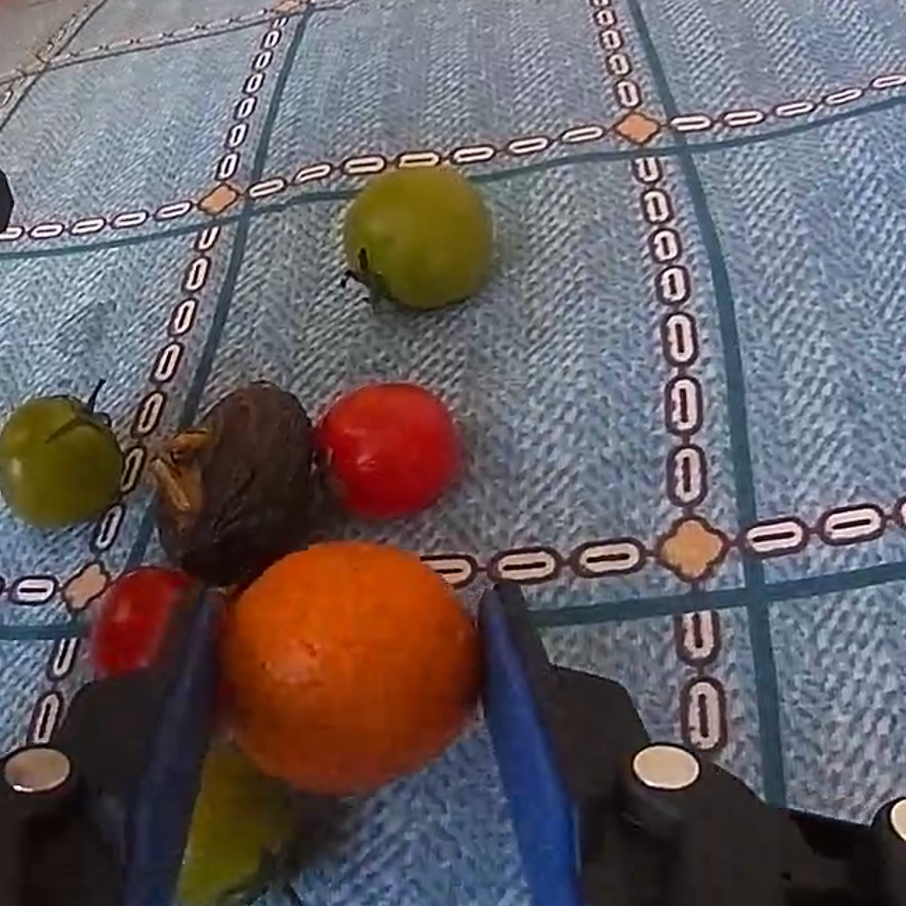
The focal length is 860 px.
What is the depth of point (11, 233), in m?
0.277
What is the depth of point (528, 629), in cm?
10.5
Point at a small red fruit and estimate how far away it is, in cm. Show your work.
Location: (388, 444)
Endpoints: (329, 472), (453, 423)
Apparent size = √((453 − 329)² + (472 − 423)²) = 133 px
True size ≈ 2.5 cm
Depth = focal length × true size ÷ apparent size = 860 × 2.5 ÷ 133 = 16.2 cm
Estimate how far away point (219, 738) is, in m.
0.129
